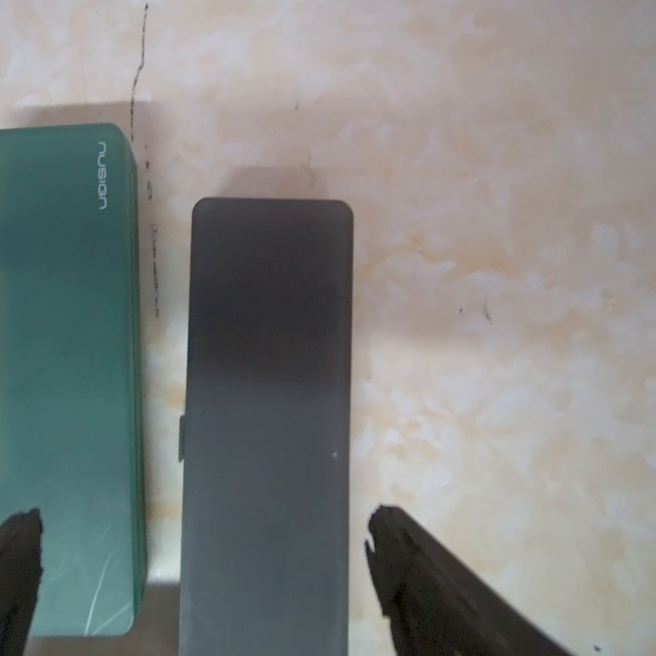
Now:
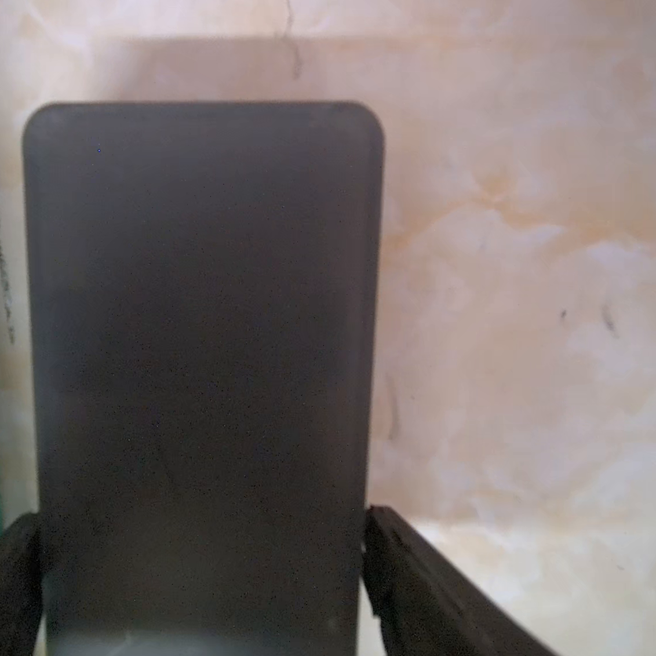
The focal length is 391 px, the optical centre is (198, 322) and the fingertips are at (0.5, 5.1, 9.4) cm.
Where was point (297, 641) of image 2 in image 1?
[316, 464]
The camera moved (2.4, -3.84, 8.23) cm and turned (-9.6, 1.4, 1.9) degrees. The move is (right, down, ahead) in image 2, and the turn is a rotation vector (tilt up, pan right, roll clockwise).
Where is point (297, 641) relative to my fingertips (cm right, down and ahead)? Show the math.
Match in image 1: (316, 464)
Lens distortion: small
Without the rotation = (316, 464) rotated by (9.6, -1.4, -1.9) degrees = (304, 389)
Disparity in y = 389 - 641 = -252 px
Pixels from centre = 389 - 322 = 67 px
Depth = (focal length * move down - pixels from centre * move ahead) / disparity = (391 * (-3.84) - 67 * 8.23) / (-252) = (-1501.44 - 551.41) / (-252) = -2052.85 / (-252) = 8.1 cm
Right of the camera ~ 2.1 cm
Down from the camera ~ 6.2 cm
Offset = (right, down, depth) - fingertips = (2.1, 6.2, 8.1) - (0.5, 5.1, 9.4) = (1.6, 1.1, -1.3) cm
Would closing now pinch that exact spot? yes
